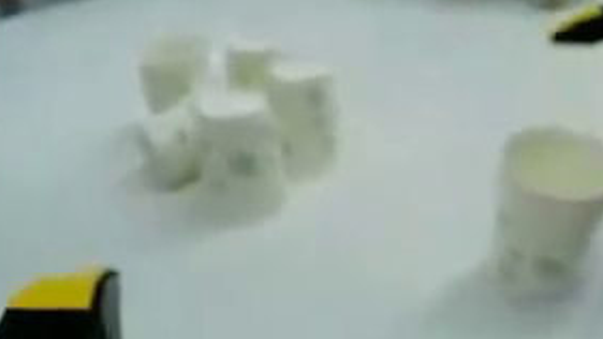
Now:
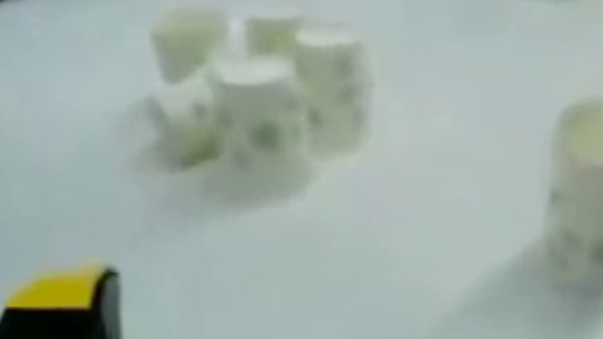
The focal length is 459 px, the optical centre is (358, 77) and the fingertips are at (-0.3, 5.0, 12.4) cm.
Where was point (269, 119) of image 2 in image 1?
[246, 149]
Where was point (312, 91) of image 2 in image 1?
[284, 123]
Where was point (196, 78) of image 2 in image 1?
[179, 108]
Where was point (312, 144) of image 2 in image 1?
[285, 170]
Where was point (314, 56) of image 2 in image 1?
[286, 90]
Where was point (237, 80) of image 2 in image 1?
[215, 113]
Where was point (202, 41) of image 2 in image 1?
[185, 72]
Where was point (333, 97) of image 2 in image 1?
[306, 125]
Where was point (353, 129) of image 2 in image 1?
[324, 155]
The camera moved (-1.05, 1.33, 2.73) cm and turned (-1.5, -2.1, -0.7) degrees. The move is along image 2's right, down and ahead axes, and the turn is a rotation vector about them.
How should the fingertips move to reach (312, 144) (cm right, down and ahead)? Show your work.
In image 1: (285, 170)
Lens distortion: small
With the camera's turn undone = (285, 170) rotated by (1.5, 2.1, 0.7) degrees = (301, 156)
Disparity in y = 156 - 144 = 12 px
Pixels from centre = 156 - 77 = 79 px
Depth = (focal length · move down - pixels from centre · move ahead) / disparity = (459 · 1.33 - 79 · 2.73) / 12 = (610.47 - 215.67) / 12 = 394.8 / 12 = 32.9 cm
Right of the camera = (x - centre x) · depth / focal length = (312 - 358) · 32.9 / 459 = -3.3 cm
Down from the camera = (y - centre y) · depth / focal length = (144 - 77) · 32.9 / 459 = 4.8 cm
From the fingertips = (right, down, depth) - fingertips = (-3.3, 4.8, 32.9) - (-0.3, 5.0, 12.4) = (-3.0, -0.2, 20.5) cm
Between the fingers? no
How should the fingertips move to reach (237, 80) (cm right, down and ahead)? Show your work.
In image 1: (215, 113)
Lens distortion: too large to triangulate
Depth by eye ≈ 26.4 cm
Right of the camera ≈ -7.2 cm
Down from the camera ≈ 0.2 cm
From the fingertips = (right, down, depth) - fingertips = (-7.2, 0.2, 26.4) - (-0.3, 5.0, 12.4) = (-6.9, -4.8, 14.0) cm
Between the fingers? no
